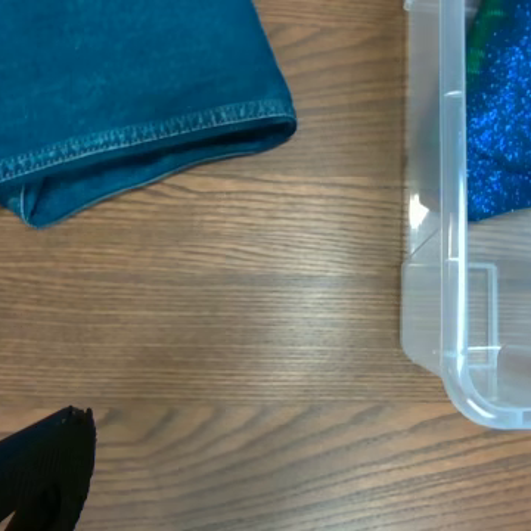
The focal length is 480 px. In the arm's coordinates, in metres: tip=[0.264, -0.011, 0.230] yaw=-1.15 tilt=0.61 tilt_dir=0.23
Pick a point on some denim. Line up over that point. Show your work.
Denim: at (81, 96)
Where the gripper would land: (275, 365)
Gap right in the picture: about -0.121 m
Gap up in the picture: about 0.160 m
Picture right, in the arm's axes = (cos(yaw), sin(yaw)) = (cos(-1.15), sin(-1.15)) = (0.408, -0.913)
Picture up, in the arm's axes = (-sin(yaw), cos(yaw)) = (0.913, 0.408)
Move = gap right * picture right + gap up * picture up = -0.121 * (0.408, -0.913) + 0.160 * (0.913, 0.408) = (0.097, 0.176) m
Target = tip + move = (0.264, -0.011) + (0.097, 0.176) = (0.361, 0.165) m
Distance to move = sqrt(0.097^2 + 0.176^2) = 0.201 m
Lined up to begin with (within 0.02 m)? 0.201 >= 0.02, so no
